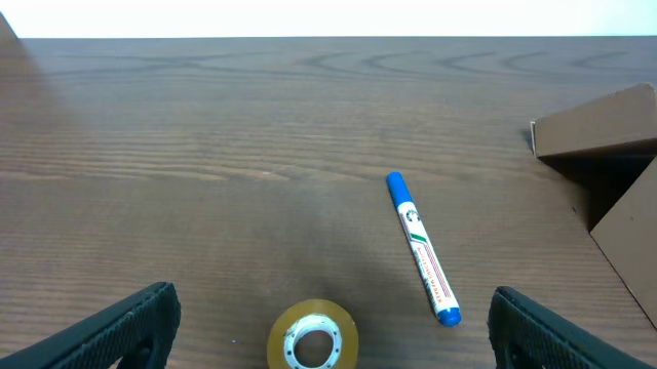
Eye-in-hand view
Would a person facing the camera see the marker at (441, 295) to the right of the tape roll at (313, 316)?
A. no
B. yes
A
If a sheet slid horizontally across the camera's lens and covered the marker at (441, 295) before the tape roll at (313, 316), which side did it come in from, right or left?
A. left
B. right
B
